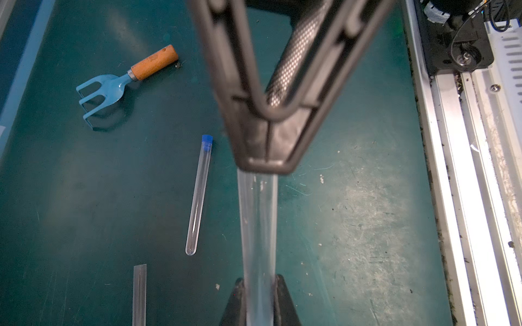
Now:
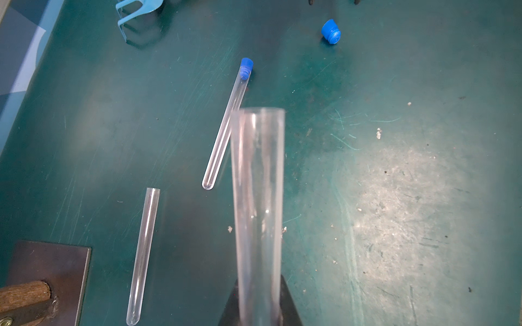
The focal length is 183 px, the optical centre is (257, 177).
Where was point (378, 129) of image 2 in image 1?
[321, 176]
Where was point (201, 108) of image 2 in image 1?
[173, 180]
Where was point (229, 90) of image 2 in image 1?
[196, 161]
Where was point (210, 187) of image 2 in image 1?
[193, 252]
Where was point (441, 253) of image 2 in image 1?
[385, 266]
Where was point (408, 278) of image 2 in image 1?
[367, 293]
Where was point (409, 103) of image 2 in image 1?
[339, 151]
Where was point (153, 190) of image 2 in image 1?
[140, 266]
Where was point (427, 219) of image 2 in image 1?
[370, 241]
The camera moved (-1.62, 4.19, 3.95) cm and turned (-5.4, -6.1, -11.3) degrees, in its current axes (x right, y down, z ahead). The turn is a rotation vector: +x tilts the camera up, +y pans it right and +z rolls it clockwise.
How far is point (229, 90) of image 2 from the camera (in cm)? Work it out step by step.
In image 1: (196, 161)
Lens distortion: small, but non-square pixels can throw off triangulation
Depth ~ 23.6 cm
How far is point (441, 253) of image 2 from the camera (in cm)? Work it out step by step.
In image 1: (385, 266)
Lens distortion: small, but non-square pixels can throw off triangulation
Depth ~ 16.4 cm
